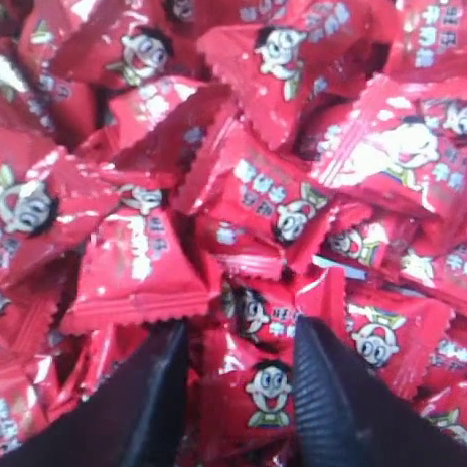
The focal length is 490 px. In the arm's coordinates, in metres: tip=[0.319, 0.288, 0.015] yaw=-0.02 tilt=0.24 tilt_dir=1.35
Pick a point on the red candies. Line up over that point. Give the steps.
Red candies: at (267, 201)
Where the gripper would land: (242, 352)
Gap right in the image: about 0.004 m
Gap up in the image: about 0.036 m
Image right, in the arm's axes = (cos(yaw), sin(yaw)) = (cos(-0.02), sin(-0.02)) = (1.000, -0.020)
Image up, in the arm's axes = (-sin(yaw), cos(yaw)) = (0.020, 1.000)
Move = gap right * image right + gap up * image up = 0.004 * (1.000, -0.020) + 0.036 * (0.020, 1.000) = (0.005, 0.036) m
Target = tip + move = (0.319, 0.288) + (0.005, 0.036) = (0.324, 0.324) m
Length of the move = sqrt(0.005^2 + 0.036^2) = 0.036 m
Lined up already (within 0.02 m)? 0.036 >= 0.02, so no
